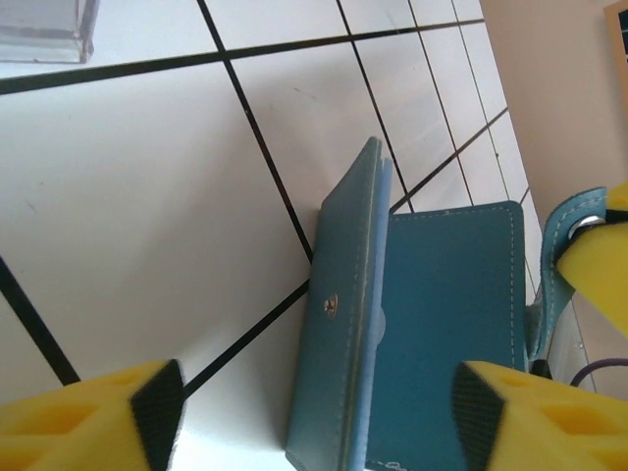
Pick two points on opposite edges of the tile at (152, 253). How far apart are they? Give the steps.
Real span ≈ 9.5 cm
Edges: (79, 84), (202, 367)
Span in pixels = sqrt((202 - 79)^2 + (367 - 84)^2) = 309 px
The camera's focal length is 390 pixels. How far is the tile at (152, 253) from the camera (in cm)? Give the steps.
Distance = focal length * real span / span in pixels = 390 * 9.5 / 309 = 12.0 cm
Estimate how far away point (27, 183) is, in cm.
10.1
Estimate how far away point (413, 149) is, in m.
0.262
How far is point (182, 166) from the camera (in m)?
0.134
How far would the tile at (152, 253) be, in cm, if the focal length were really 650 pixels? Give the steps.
Distance = focal length * real span / span in pixels = 650 * 9.5 / 309 = 20.0 cm
